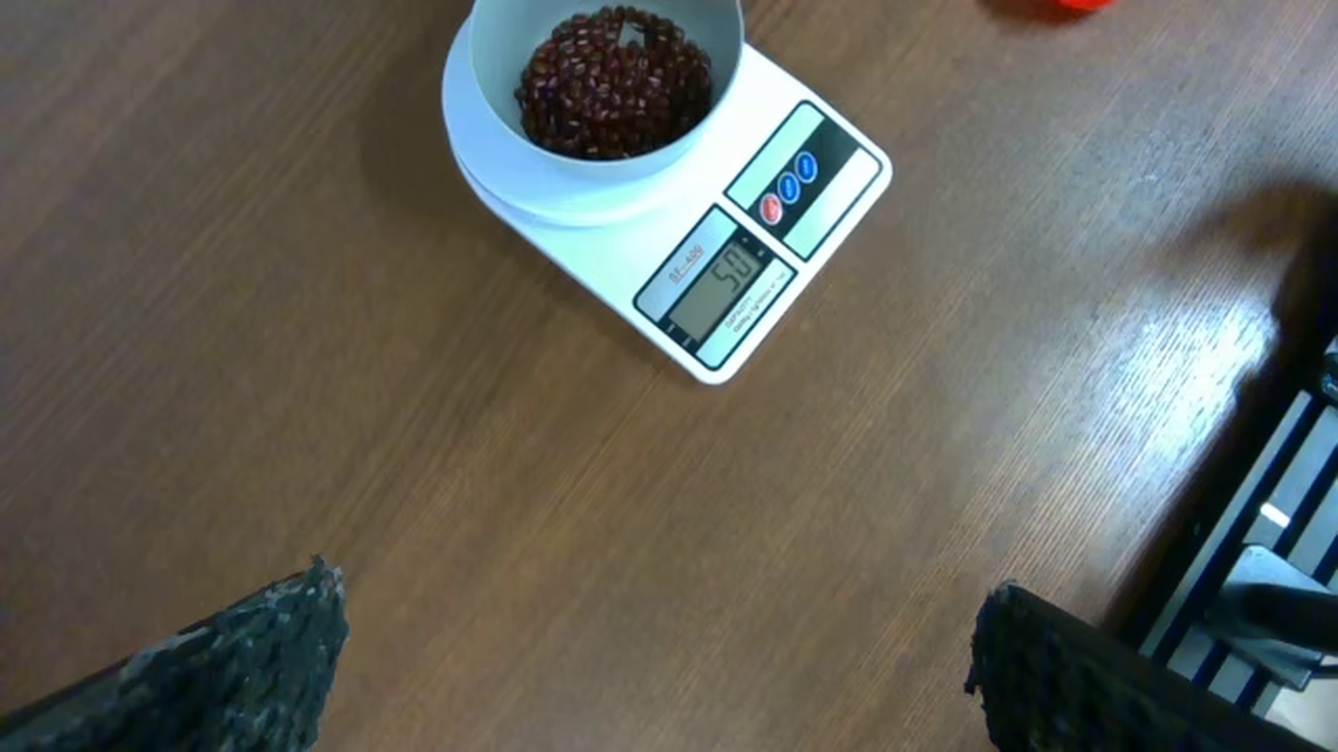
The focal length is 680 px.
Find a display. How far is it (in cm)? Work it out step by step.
Pixel: (718, 289)
Edge pixels: (684, 329), (747, 253)
Size in pixels = √((747 − 684)² + (329 − 253)²) = 99 px
Actual size ≈ 5.0 cm
Distance = focal length × actual size / size in pixels = 680 × 5.0 / 99 = 34.3 cm
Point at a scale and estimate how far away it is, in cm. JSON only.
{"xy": [695, 243], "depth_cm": 34.3}
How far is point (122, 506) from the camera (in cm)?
35.5
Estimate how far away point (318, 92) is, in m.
0.39
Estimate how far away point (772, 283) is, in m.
0.34
